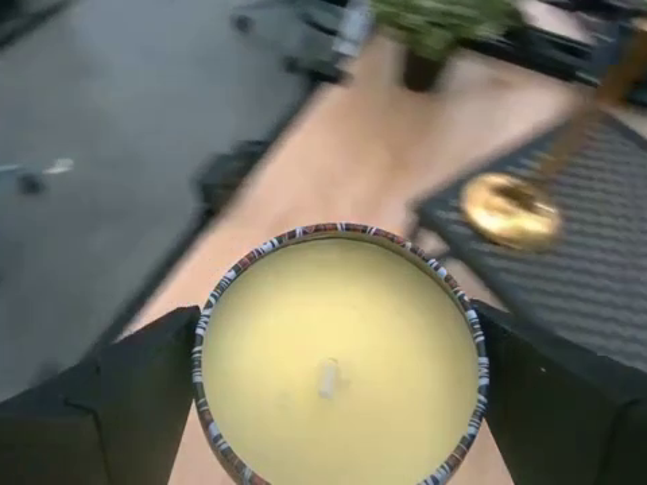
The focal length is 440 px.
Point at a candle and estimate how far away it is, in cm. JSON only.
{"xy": [339, 369], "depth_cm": 9.6}
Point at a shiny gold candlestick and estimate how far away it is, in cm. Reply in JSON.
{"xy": [508, 206], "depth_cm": 31.7}
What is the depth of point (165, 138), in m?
1.707
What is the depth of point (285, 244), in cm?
10.7
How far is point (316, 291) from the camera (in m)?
0.104
